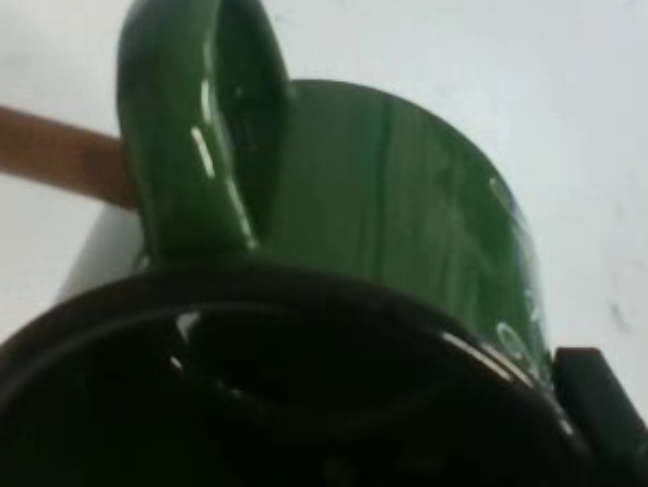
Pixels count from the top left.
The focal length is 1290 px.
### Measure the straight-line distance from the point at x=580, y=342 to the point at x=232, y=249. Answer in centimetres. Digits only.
35.1

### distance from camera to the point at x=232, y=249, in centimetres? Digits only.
13.3

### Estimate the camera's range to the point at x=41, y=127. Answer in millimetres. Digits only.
175

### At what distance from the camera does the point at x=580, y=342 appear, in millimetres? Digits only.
468

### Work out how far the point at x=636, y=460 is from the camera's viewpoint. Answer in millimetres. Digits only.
143

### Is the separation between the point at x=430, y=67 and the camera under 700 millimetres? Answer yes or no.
yes

